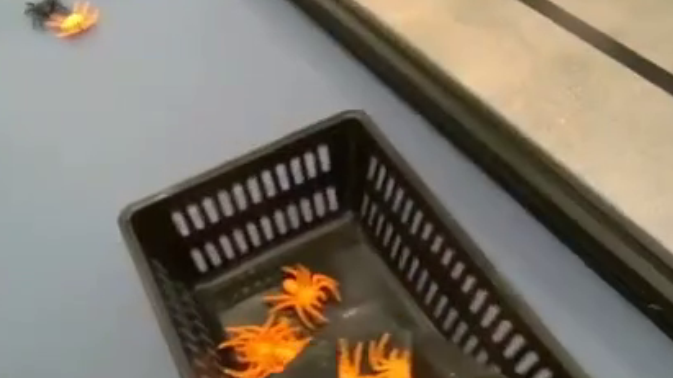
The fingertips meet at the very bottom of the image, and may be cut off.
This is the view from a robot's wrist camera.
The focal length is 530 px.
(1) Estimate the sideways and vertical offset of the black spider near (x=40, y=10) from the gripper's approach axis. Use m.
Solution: The alignment correction needed for the black spider near (x=40, y=10) in the gripper frame is 0.209 metres to the left and 0.096 metres up.
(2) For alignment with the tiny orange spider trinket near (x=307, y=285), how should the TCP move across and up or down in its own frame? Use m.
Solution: Move the gripper 0.017 metres to the left and 0.036 metres down.
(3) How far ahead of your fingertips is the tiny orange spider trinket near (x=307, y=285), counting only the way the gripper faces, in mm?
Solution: 128 millimetres.
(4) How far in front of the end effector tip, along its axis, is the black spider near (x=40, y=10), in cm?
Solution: About 31.5 centimetres.
